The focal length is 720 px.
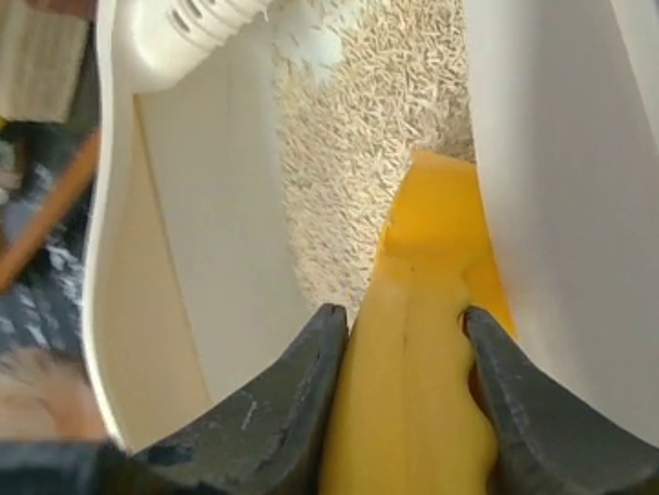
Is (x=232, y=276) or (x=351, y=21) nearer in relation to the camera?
(x=351, y=21)

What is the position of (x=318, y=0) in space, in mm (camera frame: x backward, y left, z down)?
(-405, 6, -139)

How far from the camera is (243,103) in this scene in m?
0.435

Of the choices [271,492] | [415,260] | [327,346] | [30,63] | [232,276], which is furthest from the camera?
[30,63]

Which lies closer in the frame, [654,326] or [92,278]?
[654,326]

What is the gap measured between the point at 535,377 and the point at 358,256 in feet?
0.935

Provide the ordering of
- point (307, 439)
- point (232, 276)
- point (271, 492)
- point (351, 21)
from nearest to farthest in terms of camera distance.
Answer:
point (271, 492) → point (307, 439) → point (351, 21) → point (232, 276)

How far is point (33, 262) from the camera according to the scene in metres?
0.727

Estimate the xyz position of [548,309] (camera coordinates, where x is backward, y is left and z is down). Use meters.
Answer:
(-0.172, -0.054, 0.015)

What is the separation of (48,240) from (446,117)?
0.480 meters

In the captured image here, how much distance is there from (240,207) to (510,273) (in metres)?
0.273

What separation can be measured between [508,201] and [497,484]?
10.2cm

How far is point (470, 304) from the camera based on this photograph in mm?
143

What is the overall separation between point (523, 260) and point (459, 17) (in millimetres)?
198

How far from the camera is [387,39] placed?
36.9 centimetres

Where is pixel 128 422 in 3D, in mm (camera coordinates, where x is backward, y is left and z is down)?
(-335, 89, 79)

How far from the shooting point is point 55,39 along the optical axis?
0.547 meters

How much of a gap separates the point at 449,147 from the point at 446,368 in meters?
0.240

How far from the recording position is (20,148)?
649 mm

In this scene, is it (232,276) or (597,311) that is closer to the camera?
(597,311)

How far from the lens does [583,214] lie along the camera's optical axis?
18.3 centimetres

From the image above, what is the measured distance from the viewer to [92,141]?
56.8 cm

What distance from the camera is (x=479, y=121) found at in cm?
18.0
